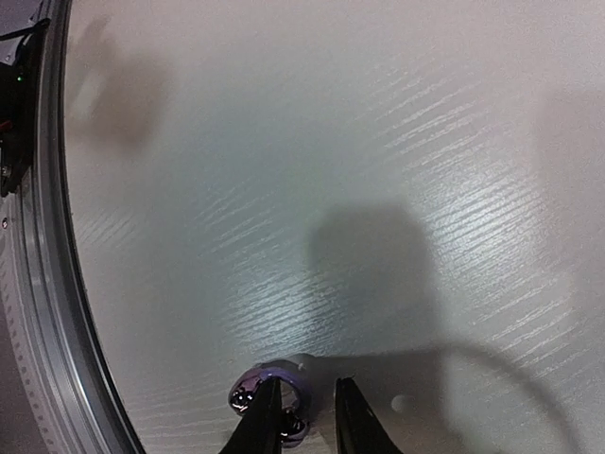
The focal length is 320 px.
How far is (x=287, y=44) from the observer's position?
0.370 feet

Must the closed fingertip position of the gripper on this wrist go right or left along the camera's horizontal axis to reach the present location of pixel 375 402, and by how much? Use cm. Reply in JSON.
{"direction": "right", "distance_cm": 2.2}

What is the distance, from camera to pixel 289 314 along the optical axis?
104 mm

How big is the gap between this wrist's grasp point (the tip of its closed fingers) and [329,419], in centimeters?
1.5

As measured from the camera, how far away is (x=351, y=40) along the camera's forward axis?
10.3cm

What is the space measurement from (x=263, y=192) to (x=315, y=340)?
53 mm

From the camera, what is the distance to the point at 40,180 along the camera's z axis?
0.605 feet

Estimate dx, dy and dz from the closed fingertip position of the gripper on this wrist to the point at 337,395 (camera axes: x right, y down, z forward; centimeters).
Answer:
(0.9, -0.2, -0.6)

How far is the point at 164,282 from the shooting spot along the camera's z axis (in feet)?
0.41

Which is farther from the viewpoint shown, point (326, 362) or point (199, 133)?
point (199, 133)

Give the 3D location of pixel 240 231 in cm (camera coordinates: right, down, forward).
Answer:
(-2.2, 0.2, 11.3)

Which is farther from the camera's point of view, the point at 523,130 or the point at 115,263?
the point at 115,263

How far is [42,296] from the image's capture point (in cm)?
17.3

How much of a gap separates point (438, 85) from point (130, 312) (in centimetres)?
15.7

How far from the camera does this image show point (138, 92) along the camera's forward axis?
14.4 cm

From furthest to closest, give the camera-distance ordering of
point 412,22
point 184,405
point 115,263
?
point 115,263, point 184,405, point 412,22

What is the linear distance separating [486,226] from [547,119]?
4.1cm

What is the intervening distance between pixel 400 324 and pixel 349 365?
0.02 metres

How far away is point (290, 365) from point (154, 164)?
103 millimetres

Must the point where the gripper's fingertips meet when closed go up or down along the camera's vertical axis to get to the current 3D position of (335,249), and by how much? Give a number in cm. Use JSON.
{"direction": "up", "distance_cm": 4.5}

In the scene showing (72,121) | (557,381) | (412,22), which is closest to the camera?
(557,381)

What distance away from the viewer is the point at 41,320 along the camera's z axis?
17.3 cm

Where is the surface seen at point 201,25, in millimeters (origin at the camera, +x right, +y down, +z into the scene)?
(-50, -99, 132)

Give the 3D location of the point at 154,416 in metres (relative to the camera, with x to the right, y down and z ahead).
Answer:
(-0.072, 0.092, 0.125)

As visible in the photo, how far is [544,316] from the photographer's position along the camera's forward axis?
75mm

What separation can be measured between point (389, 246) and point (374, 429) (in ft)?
0.17
